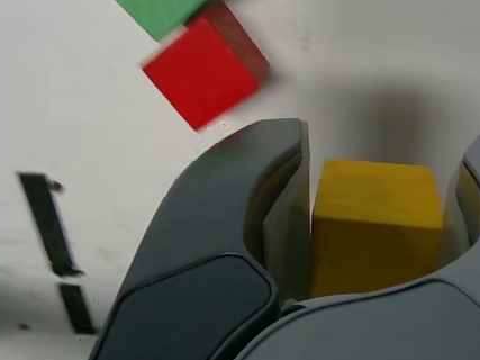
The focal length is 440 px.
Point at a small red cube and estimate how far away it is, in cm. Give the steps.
Location: (213, 66)
Endpoints: (168, 99), (248, 37)
Span in pixels = √((248 − 168)² + (99 − 37)²) = 101 px
Physical span ≈ 5.0 cm
Distance = focal length × physical span ÷ span in pixels = 440 × 5.0 ÷ 101 = 21.8 cm
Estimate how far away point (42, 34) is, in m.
0.230
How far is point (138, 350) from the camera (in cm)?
6.3
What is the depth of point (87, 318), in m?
0.339
